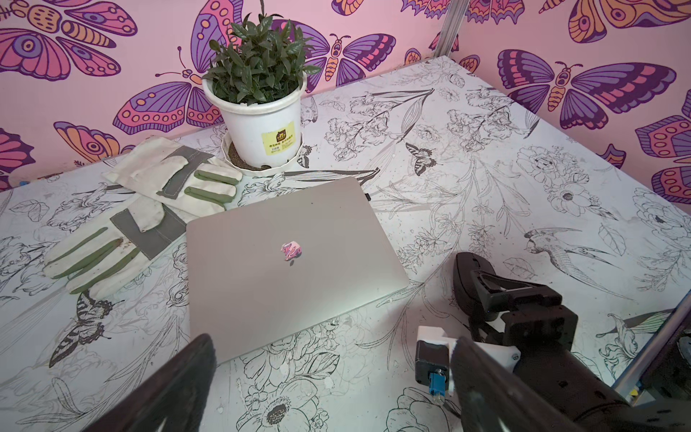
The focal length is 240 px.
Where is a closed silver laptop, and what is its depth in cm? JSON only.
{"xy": [284, 292], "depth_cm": 34.7}
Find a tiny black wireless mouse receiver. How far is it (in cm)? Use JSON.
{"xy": [367, 196], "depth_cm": 44.4}
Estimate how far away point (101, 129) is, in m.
0.468
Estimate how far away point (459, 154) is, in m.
0.522
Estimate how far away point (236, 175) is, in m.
0.435
